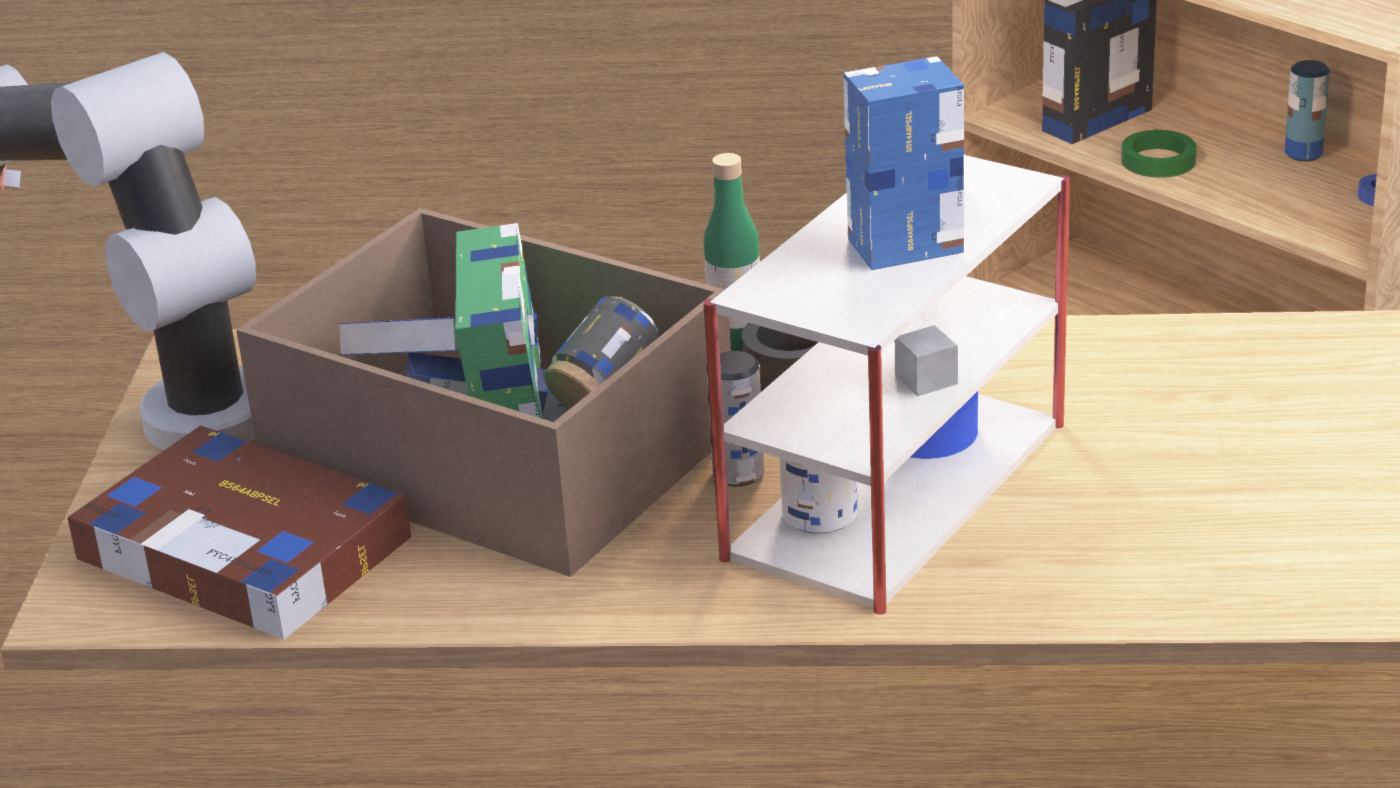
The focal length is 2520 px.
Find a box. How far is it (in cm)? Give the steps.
Location: (904, 162)
Edges: (902, 63), (908, 262)
Size in pixels = √((908 - 902)² + (262 - 63)²) = 199 px
Physical size ≈ 18.5 cm
Distance = focal length × physical size / size in pixels = 2520 × 18.5 / 199 = 234.3 cm
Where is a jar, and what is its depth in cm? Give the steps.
Location: (599, 349)
Edges: (547, 385), (640, 309)
Size in pixels = √((640 - 547)² + (385 - 309)²) = 120 px
Physical size ≈ 12.1 cm
Distance = focal length × physical size / size in pixels = 2520 × 12.1 / 120 = 254.1 cm
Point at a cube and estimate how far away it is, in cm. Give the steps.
Location: (926, 360)
Edges: (895, 369), (957, 351)
Size in pixels = √((957 - 895)² + (369 - 351)²) = 65 px
Physical size ≈ 6.2 cm
Distance = focal length × physical size / size in pixels = 2520 × 6.2 / 65 = 240.4 cm
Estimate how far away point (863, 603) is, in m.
2.383
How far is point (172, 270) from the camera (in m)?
2.566
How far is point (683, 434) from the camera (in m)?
2.567
